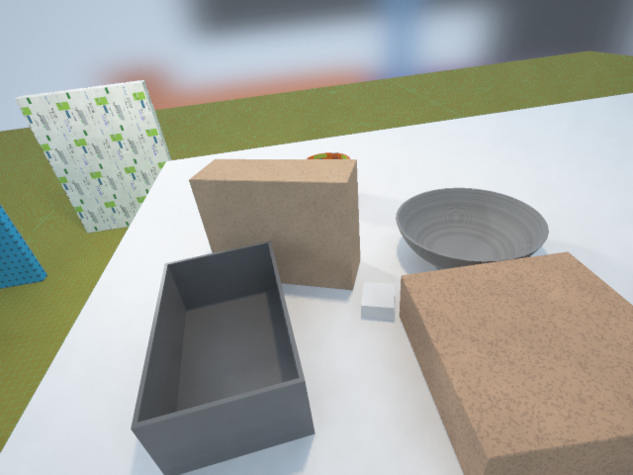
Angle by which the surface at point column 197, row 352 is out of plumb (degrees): 90
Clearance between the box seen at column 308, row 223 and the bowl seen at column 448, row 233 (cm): 4.3
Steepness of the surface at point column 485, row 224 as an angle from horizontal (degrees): 43
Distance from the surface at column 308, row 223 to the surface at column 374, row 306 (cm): 10.6
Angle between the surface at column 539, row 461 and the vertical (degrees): 0
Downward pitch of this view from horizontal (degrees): 33
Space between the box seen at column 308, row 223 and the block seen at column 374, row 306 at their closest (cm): 1.4
